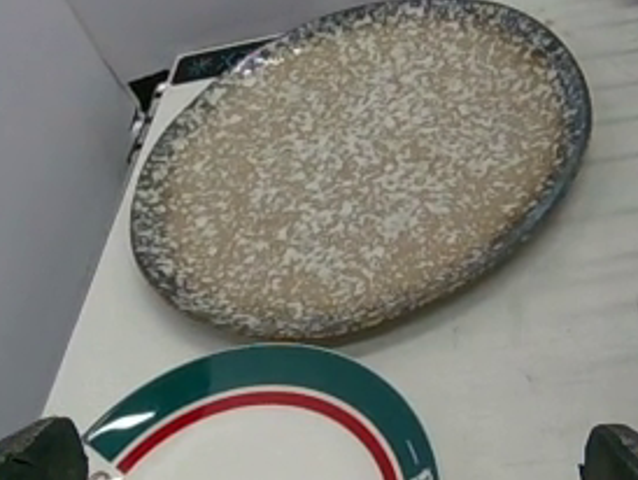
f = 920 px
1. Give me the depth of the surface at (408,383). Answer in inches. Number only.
16.9
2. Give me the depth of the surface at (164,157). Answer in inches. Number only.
23.5
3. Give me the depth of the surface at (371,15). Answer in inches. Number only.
24.9
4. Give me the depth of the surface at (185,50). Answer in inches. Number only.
27.9
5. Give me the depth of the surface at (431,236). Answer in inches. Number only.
19.0
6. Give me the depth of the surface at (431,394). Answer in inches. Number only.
16.5
